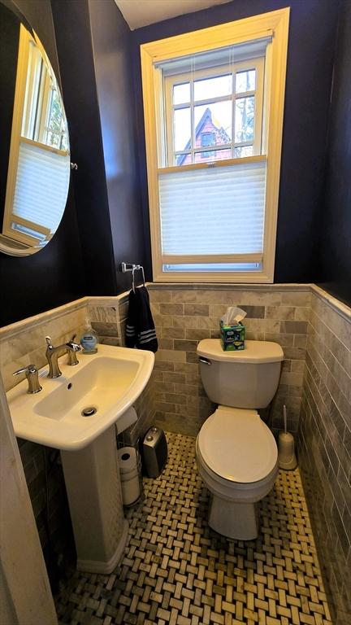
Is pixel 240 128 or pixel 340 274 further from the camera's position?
pixel 240 128

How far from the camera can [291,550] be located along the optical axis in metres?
1.18

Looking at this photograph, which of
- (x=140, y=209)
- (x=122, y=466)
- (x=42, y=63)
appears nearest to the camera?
(x=42, y=63)

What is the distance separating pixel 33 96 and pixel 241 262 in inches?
48.1

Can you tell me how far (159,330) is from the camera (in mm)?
1732

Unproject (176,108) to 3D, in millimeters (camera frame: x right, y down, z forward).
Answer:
(7, -1205, 1490)

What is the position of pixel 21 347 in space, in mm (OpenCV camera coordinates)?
(-615, 138, 1005)

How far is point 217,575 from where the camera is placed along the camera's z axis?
43.3 inches

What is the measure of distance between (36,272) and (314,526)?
5.83 feet

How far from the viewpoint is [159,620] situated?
98 centimetres

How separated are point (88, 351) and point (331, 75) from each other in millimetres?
1788

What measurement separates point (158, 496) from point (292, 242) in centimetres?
165

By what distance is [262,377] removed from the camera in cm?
141

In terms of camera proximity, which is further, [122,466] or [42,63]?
[122,466]

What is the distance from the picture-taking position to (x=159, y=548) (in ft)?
3.97

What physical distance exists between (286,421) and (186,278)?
114 cm

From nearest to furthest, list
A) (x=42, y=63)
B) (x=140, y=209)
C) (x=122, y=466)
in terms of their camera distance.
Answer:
(x=42, y=63), (x=122, y=466), (x=140, y=209)

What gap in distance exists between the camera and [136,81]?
1437 mm

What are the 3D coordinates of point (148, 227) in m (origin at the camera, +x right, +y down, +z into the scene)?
(-0.18, -0.55, 1.62)

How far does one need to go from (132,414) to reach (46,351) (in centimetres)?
47

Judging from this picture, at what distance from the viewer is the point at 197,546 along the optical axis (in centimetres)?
121

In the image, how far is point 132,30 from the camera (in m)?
1.40

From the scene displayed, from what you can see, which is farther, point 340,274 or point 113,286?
point 113,286
